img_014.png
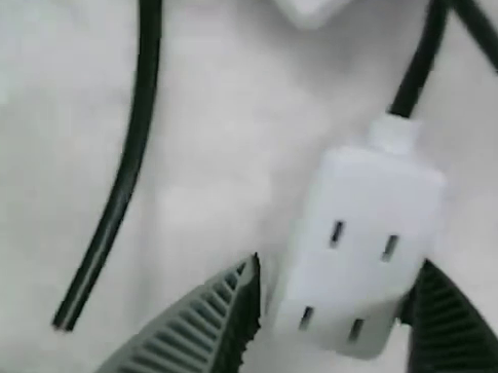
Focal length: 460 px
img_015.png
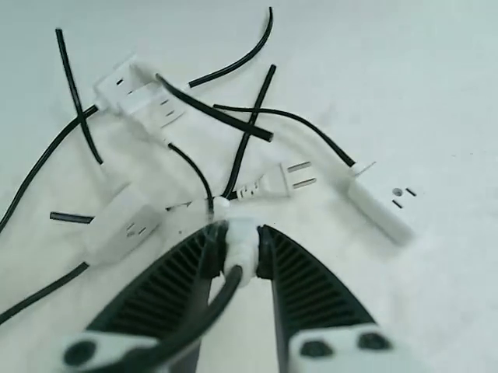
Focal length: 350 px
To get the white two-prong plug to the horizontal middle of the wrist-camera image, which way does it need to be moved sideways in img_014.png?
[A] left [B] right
A
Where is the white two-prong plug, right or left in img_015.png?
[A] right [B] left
A
